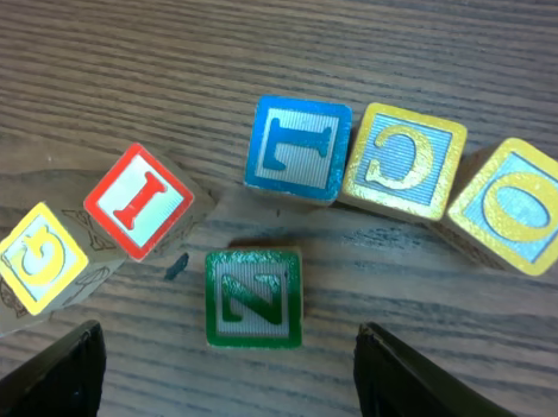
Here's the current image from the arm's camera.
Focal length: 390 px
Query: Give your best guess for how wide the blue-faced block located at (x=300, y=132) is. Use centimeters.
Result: 3 cm
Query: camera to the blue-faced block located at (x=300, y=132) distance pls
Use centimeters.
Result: 12 cm
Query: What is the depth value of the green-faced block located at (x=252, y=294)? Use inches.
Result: 5 in
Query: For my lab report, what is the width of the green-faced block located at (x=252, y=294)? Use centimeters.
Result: 3 cm
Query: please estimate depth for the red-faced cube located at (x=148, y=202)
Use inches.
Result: 5 in
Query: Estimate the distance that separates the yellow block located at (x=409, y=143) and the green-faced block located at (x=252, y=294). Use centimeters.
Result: 6 cm
